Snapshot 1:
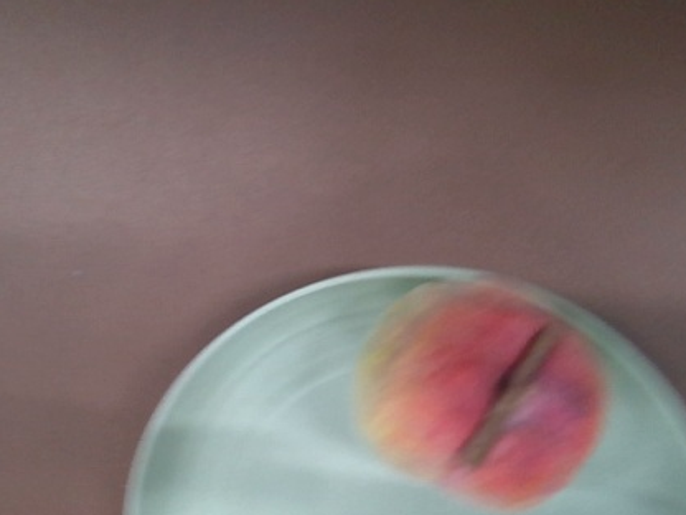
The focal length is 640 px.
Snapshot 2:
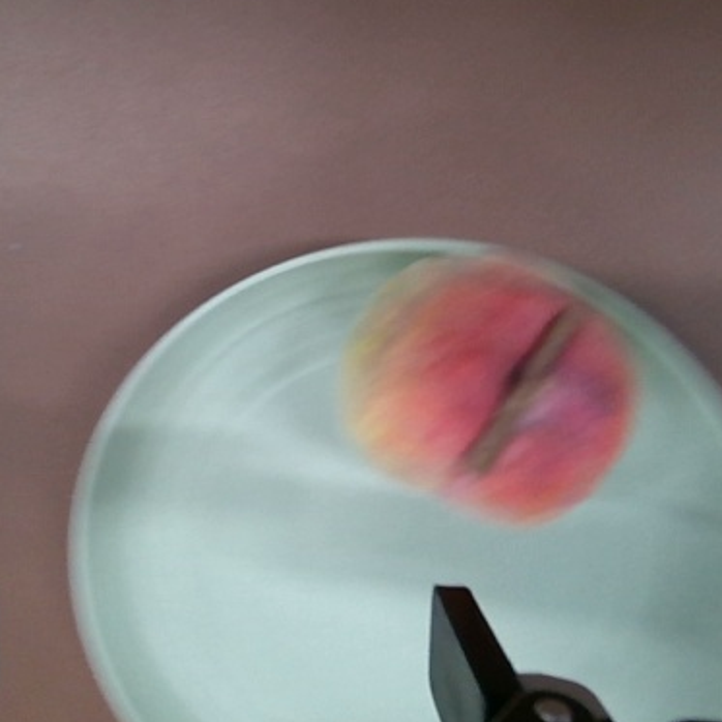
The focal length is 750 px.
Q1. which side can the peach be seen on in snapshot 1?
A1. right

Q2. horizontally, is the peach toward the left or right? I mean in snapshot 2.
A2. right

